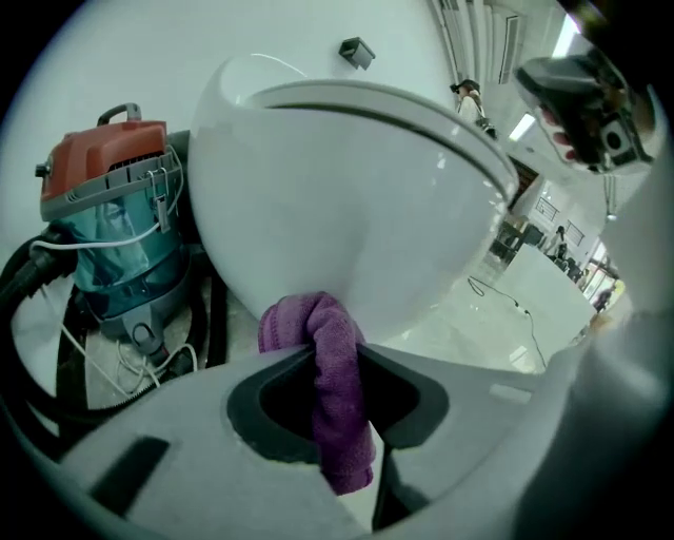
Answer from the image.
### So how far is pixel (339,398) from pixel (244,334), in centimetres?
Approximately 34.7 centimetres.

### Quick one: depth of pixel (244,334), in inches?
Approximately 13.2 inches.

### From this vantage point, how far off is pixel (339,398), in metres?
Approximately 0.081 metres.

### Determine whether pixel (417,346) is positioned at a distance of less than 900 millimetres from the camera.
Yes.

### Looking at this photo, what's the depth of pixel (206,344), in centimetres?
Approximately 27.1 centimetres.

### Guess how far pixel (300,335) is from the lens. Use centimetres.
Approximately 11.0 centimetres.

